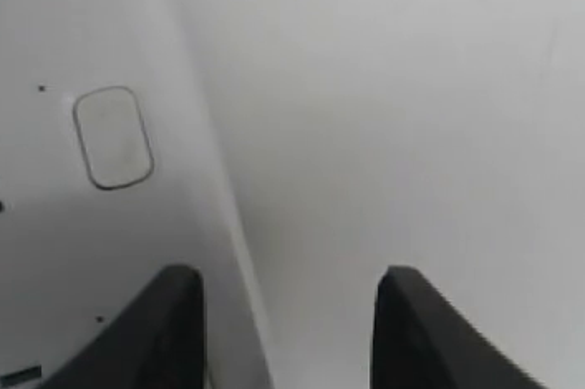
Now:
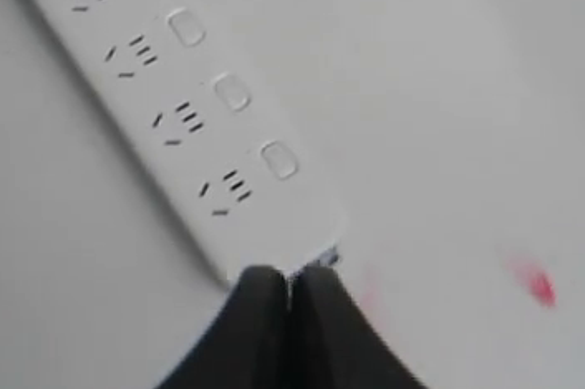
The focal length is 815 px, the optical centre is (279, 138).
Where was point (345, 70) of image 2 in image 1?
[494, 149]
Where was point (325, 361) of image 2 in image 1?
on the gripper
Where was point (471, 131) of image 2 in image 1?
out of view
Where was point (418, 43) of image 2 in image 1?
out of view
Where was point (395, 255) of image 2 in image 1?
out of view
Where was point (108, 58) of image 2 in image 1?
out of view
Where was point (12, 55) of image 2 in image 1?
out of view
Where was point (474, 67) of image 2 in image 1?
out of view
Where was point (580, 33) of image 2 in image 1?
out of view
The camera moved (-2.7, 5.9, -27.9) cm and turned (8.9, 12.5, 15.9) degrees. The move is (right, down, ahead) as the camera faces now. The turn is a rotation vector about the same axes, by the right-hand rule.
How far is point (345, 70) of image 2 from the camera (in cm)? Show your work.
Same point in image 1: (494, 149)
Lens distortion: small
Without the rotation = (494, 149) rotated by (-8.9, -12.5, -15.9) degrees = (327, 239)
Parallax in y = 239 − 70 = 169 px
Pixels from centre = 239 − 138 = 101 px
Depth = (focal length × move down − pixels from centre × move ahead) ÷ parallax = (815 × 5.9 − 101 × (-27.9)) ÷ 169 = (4808.5 − (-2817.9)) ÷ 169 = 7626.4 ÷ 169 = 45.1 cm
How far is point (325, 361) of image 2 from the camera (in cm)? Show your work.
Same point in image 1: it moves with the camera, so can't triangulate
Depth ≈ 8.8 cm
